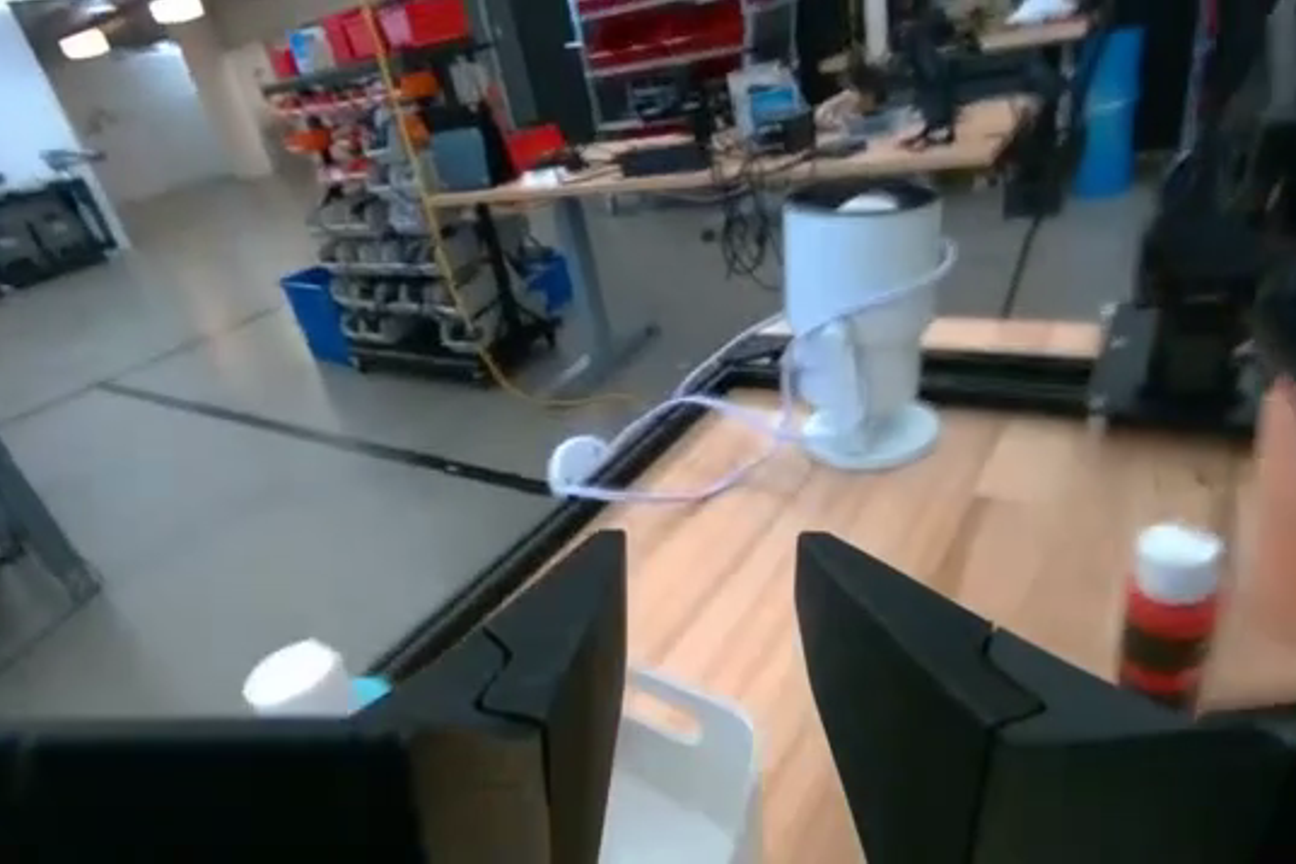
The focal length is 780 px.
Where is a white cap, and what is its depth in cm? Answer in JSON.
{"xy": [1176, 549], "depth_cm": 30.7}
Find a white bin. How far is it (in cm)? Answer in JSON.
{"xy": [681, 812], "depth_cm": 35.4}
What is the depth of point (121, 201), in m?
5.584
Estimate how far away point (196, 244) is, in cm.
561.7
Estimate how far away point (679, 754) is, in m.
0.342
